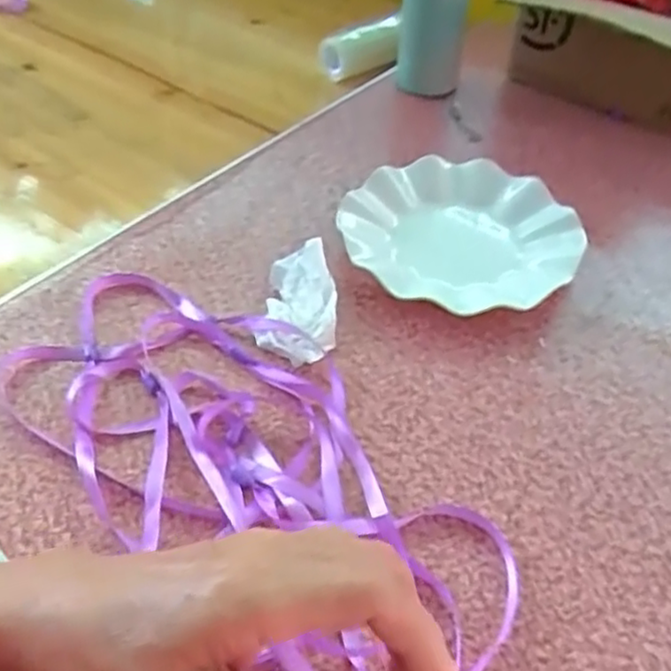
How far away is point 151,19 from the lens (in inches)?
34.18

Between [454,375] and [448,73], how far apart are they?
37.6 centimetres

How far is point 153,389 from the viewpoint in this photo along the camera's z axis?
439mm

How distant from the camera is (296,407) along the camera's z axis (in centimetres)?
43.2

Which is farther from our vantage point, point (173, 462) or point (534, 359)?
point (534, 359)

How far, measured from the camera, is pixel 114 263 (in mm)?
522

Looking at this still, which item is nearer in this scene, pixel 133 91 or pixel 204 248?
pixel 204 248

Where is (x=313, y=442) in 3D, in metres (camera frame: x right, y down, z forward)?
(-0.013, 0.065, 0.412)

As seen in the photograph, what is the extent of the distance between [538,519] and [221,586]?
230mm

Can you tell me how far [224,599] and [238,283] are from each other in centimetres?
32.7

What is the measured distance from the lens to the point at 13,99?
74.9 cm

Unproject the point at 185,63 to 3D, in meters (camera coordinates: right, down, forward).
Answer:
(-0.183, -0.331, 0.818)

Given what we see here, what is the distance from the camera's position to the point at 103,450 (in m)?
0.410

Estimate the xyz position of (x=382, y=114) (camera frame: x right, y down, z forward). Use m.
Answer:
(0.048, -0.222, 0.675)

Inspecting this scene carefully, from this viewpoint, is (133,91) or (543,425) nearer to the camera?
(543,425)

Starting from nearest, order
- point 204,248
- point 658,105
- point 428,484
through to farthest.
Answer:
point 428,484 → point 204,248 → point 658,105

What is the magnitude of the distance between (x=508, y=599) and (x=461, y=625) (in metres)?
0.029

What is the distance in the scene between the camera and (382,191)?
559 mm

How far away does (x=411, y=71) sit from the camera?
2.240 feet

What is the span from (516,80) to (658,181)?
18.8 cm

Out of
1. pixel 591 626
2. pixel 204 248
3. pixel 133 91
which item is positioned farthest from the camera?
pixel 133 91

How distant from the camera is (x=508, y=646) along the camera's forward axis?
0.337 m

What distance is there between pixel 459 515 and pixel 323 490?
79 mm
